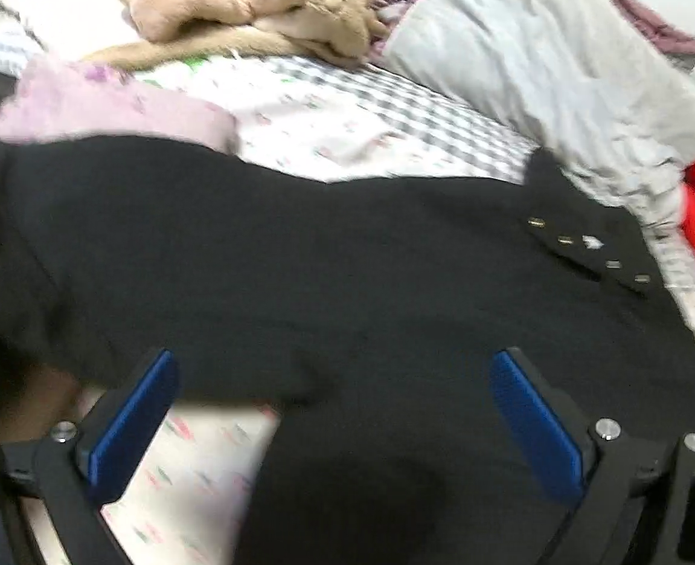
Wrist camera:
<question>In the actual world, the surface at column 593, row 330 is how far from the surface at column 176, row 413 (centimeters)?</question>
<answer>Roughly 40.2 cm</answer>
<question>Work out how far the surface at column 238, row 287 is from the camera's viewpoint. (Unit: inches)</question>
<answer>Roughly 8.9 in</answer>
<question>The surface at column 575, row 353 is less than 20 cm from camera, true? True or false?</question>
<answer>False</answer>
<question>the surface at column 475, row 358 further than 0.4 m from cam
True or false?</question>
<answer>False</answer>
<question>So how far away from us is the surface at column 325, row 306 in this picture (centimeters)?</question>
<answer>Roughly 25.8 cm</answer>
